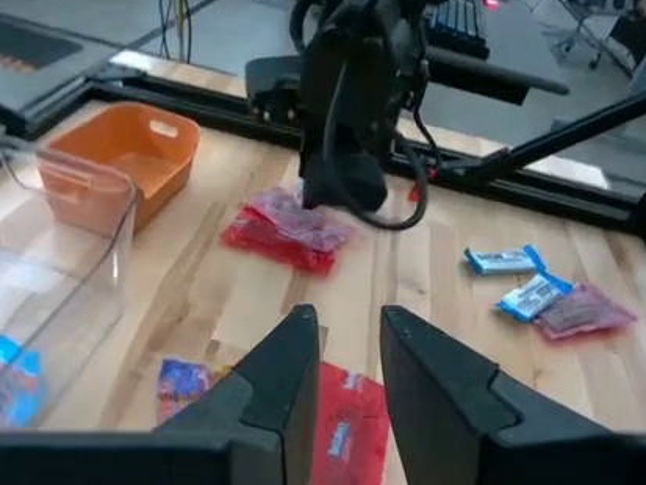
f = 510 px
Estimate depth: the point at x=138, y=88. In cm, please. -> Its depth is about 66.9cm.
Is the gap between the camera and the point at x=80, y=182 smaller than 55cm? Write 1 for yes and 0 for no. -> 1
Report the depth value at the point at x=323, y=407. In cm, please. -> 35.7cm, roughly.
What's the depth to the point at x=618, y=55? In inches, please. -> Roughly 165.4in from the viewpoint.
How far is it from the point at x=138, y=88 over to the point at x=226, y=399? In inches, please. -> Best guess: 27.1in.
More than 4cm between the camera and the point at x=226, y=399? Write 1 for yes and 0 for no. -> 1
